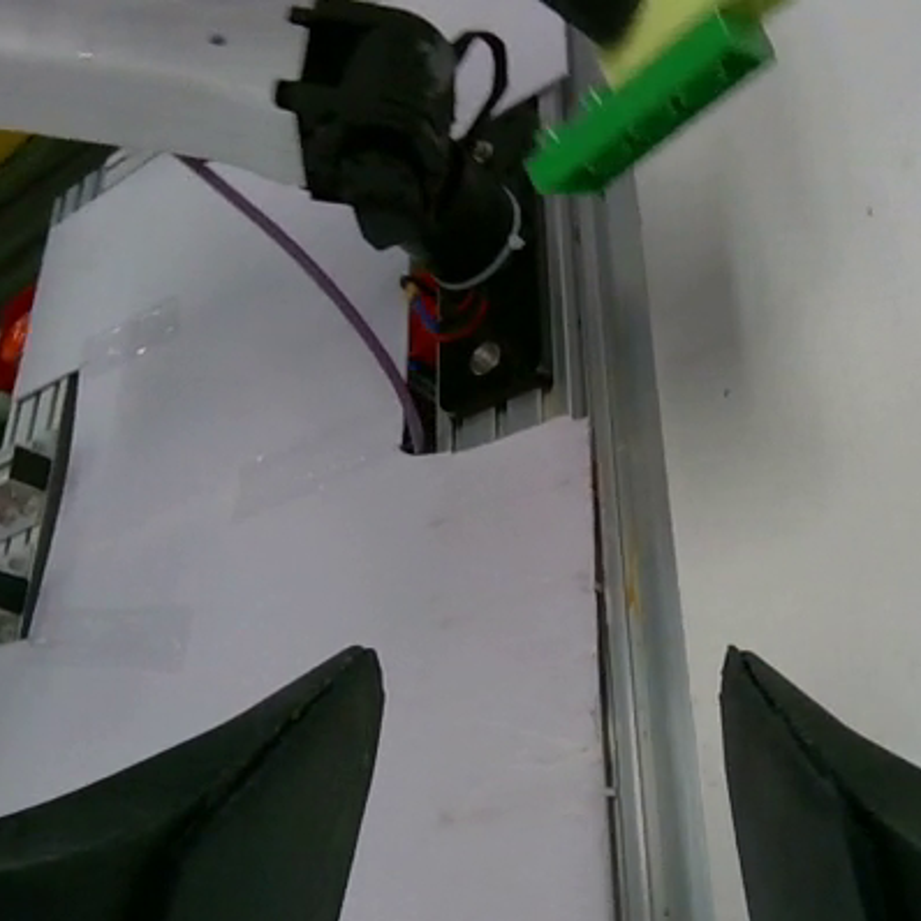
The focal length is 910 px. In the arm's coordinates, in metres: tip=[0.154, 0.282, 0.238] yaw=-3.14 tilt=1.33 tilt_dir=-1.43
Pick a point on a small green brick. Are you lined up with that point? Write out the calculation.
Small green brick: at (625, 121)
Spot straight below the gripper: (873, 830)
Gap right in the image ≈ 0.002 m
Gap up in the image ≈ 0.151 m
Image right, in the arm's axes = (cos(yaw), sin(yaw)) = (cos(-3.14), sin(-3.14)) = (-1.000, -0.002)
Image up, in the arm's axes = (-sin(yaw), cos(yaw)) = (0.002, -1.000)
Move = gap right * image right + gap up * image up = 0.002 * (-1.000, -0.002) + 0.151 * (0.002, -1.000) = (-0.002, -0.151) m
Target = tip + move = (0.154, 0.282) + (-0.002, -0.151) = (0.152, 0.131) m
Length of the move = sqrt((-0.002)^2 + (-0.151)^2) = 0.151 m
Lined up (within 0.02 m)? 0.151 >= 0.02, so no
